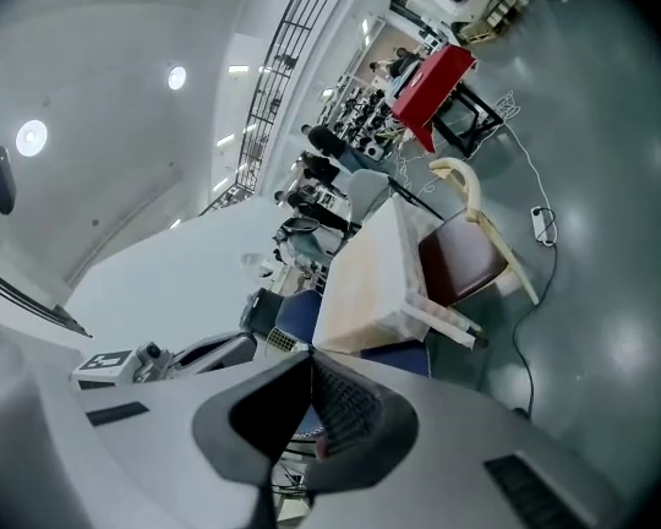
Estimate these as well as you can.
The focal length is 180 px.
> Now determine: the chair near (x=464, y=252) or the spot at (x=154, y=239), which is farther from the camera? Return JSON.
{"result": "spot at (x=154, y=239)"}
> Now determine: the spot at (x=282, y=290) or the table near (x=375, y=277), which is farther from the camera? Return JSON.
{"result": "spot at (x=282, y=290)"}
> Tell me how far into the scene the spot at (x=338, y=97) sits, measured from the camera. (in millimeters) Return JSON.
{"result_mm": 3549}
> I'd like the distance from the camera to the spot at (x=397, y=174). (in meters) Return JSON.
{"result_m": 2.759}
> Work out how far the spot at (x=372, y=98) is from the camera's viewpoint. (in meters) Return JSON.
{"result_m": 3.550}
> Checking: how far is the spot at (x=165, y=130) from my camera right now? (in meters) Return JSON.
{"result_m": 3.383}
